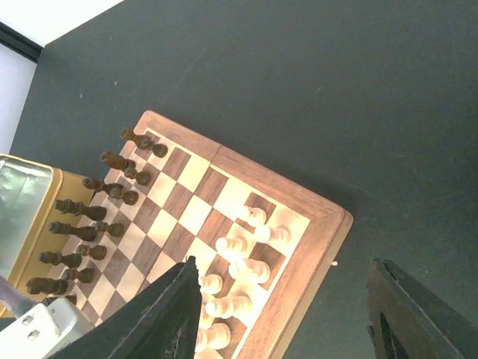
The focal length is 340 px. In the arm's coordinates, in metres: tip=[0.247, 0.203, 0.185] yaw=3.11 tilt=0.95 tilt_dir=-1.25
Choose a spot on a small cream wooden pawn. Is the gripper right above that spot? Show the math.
Small cream wooden pawn: pixel (216, 337)
Where the gripper would land: (395, 300)
Gap right in the image ≈ -0.126 m
Gap up in the image ≈ -0.025 m
Image right, in the arm's axes = (cos(yaw), sin(yaw)) = (cos(3.11), sin(3.11)) = (-1.000, 0.032)
Image up, in the arm's axes = (-sin(yaw), cos(yaw)) = (-0.032, -1.000)
Move = gap right * image right + gap up * image up = -0.126 * (-1.000, 0.032) + (-0.025) * (-0.032, -1.000) = (0.127, 0.021) m
Goal = tip + move = (0.247, 0.203) + (0.127, 0.021) = (0.374, 0.224) m
Distance to move = sqrt(0.127^2 + 0.021^2) = 0.129 m
Lined up (within 0.02 m)? 0.129 >= 0.02, so no
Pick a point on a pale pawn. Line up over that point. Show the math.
Pale pawn: pixel (210, 283)
Where the gripper would land: (395, 300)
Gap right in the image ≈ -0.135 m
Gap up in the image ≈ 0.014 m
Image right, in the arm's axes = (cos(yaw), sin(yaw)) = (cos(3.11), sin(3.11)) = (-1.000, 0.032)
Image up, in the arm's axes = (-sin(yaw), cos(yaw)) = (-0.032, -1.000)
Move = gap right * image right + gap up * image up = -0.135 * (-1.000, 0.032) + 0.014 * (-0.032, -1.000) = (0.135, -0.018) m
Goal = tip + move = (0.247, 0.203) + (0.135, -0.018) = (0.382, 0.185) m
Distance to move = sqrt(0.135^2 + (-0.018)^2) = 0.136 m
Lined up before the move (within 0.02 m)? 0.136 >= 0.02, so no
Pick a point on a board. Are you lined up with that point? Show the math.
Board: pixel (199, 188)
Where the gripper would land: (395, 300)
Gap right in the image ≈ -0.164 m
Gap up in the image ≈ 0.103 m
Image right, in the arm's axes = (cos(yaw), sin(yaw)) = (cos(3.11), sin(3.11)) = (-1.000, 0.032)
Image up, in the arm's axes = (-sin(yaw), cos(yaw)) = (-0.032, -1.000)
Move = gap right * image right + gap up * image up = -0.164 * (-1.000, 0.032) + 0.103 * (-0.032, -1.000) = (0.161, -0.108) m
Goal = tip + move = (0.247, 0.203) + (0.161, -0.108) = (0.408, 0.095) m
Distance to move = sqrt(0.161^2 + (-0.108)^2) = 0.194 m
Lined up (within 0.02 m)? 0.194 >= 0.02, so no
